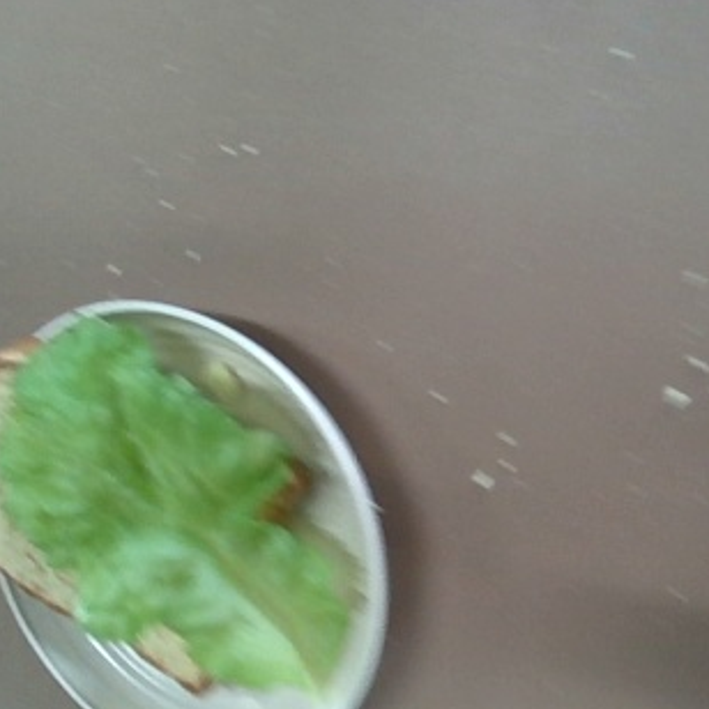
If the image centre were the origin and the x-axis pointed right, would the lettuce's x value be negative or positive?
Negative.
Should someone behind the camera, looking the same way, grab the lettuce with their left or right hand to avoid reaching across their body?
Left.
